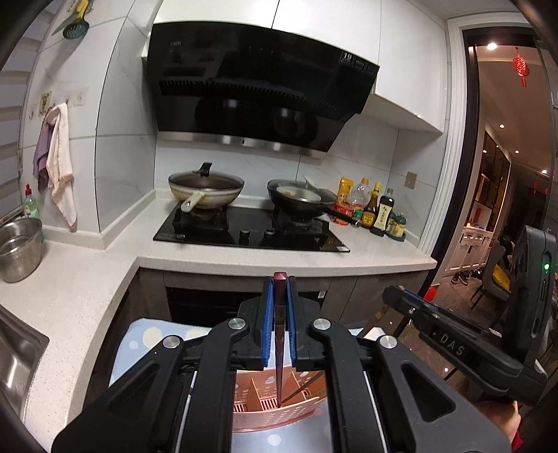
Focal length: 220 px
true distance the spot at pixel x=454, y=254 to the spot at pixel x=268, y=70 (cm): 311.3
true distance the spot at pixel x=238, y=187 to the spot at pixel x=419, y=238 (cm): 98.8
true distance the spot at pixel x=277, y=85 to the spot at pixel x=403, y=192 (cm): 96.6
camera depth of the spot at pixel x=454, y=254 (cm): 224.5
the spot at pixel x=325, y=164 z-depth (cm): 118.1
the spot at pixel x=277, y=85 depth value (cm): 68.4
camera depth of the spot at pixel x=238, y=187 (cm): 82.4
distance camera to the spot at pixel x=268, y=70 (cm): 62.9
